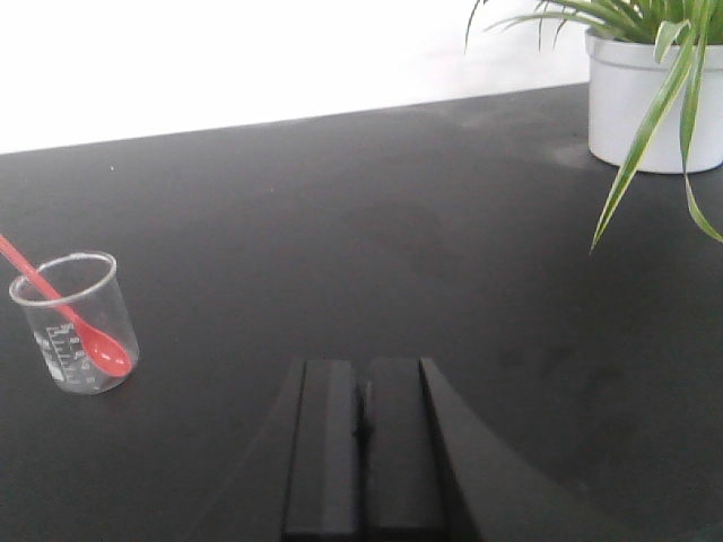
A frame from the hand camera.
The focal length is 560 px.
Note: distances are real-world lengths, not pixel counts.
Could you work out the distance between the point at x=155, y=401 and the point at x=546, y=262?
Approx. 30.5 centimeters.

Find a red spoon. Give the pixel, then the depth in centimetres.
x=67, y=311, 32.2 centimeters

